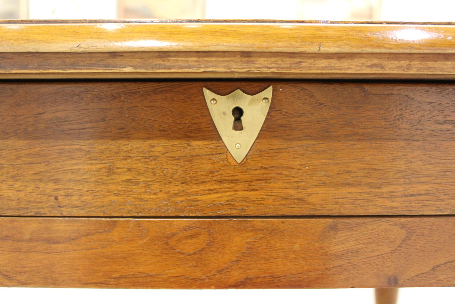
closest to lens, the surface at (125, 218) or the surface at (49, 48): The surface at (49, 48)
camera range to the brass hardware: 247 millimeters
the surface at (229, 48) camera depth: 217 millimeters
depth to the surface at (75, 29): 219 millimeters
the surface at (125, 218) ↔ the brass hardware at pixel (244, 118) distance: 96 millimeters
